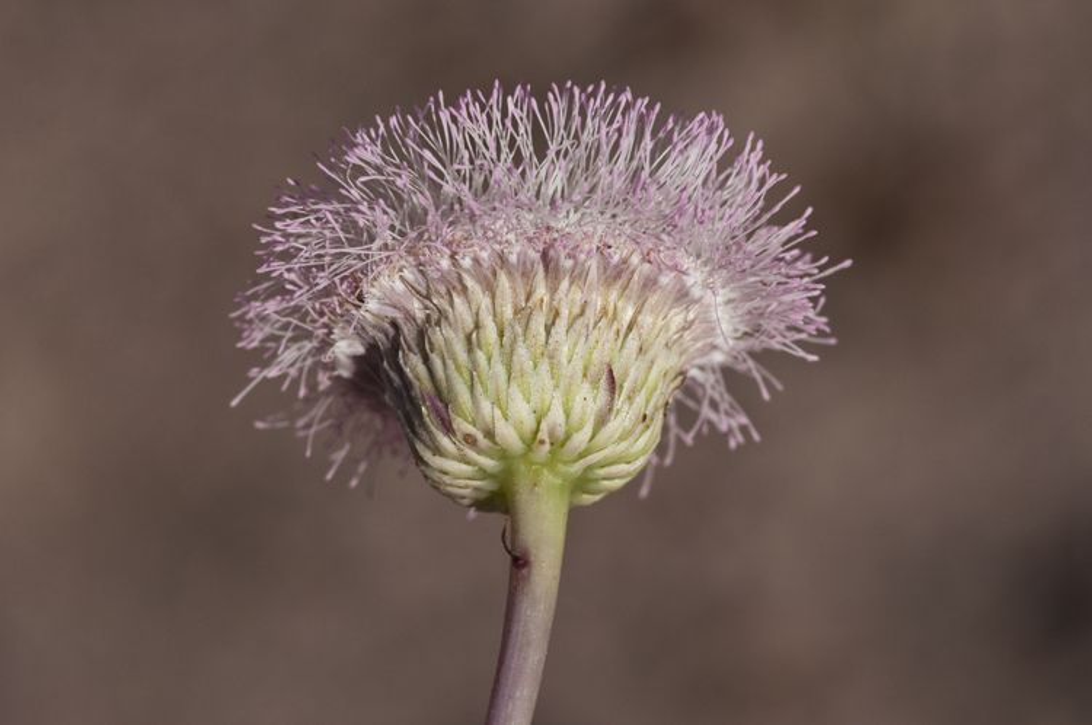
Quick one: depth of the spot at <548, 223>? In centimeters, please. 5.8 cm
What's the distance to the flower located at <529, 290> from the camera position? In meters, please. 0.057 m
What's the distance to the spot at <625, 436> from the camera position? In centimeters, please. 5.7 cm
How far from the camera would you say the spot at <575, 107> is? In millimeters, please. 59 mm
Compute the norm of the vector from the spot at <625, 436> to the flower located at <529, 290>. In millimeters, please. 7 mm
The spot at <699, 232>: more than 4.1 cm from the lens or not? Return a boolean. true
